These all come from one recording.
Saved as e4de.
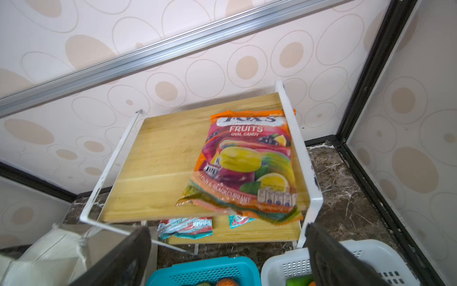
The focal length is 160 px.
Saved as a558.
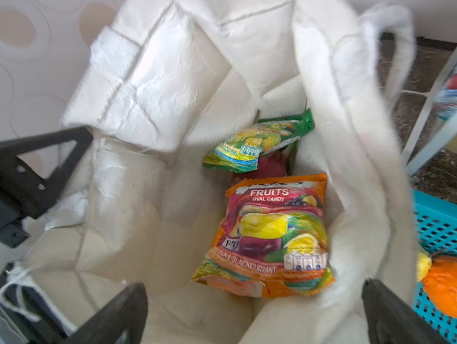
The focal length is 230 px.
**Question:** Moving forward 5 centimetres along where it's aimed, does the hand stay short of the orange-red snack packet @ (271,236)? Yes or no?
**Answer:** yes

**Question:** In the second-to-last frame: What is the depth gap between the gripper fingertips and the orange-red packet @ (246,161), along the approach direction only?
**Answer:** 9.0 centimetres

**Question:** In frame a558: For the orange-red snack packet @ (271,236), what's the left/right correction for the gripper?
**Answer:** right by 1.8 centimetres

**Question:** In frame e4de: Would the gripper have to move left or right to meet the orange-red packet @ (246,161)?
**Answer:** right

